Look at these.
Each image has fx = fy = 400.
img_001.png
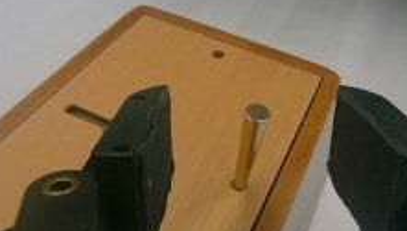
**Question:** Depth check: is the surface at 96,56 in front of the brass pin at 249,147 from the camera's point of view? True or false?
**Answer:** False

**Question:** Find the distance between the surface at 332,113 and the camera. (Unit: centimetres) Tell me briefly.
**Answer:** About 21.1cm.

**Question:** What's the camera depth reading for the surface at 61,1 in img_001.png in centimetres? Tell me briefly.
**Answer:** I'd estimate 27.3cm.

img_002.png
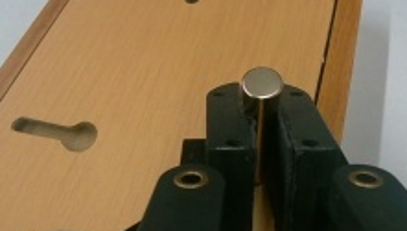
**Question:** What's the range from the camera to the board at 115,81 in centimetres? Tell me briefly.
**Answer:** I'd estimate 12.8cm.

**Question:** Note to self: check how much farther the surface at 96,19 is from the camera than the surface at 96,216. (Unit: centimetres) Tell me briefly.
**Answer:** Depth difference is 4.3cm.

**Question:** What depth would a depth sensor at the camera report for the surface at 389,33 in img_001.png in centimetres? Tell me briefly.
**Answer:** It's about 26.9cm away.

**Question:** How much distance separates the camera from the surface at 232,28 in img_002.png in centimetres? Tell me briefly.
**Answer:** Roughly 13.6cm.

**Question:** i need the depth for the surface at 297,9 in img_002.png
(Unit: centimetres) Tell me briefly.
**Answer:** 13.9cm, roughly.

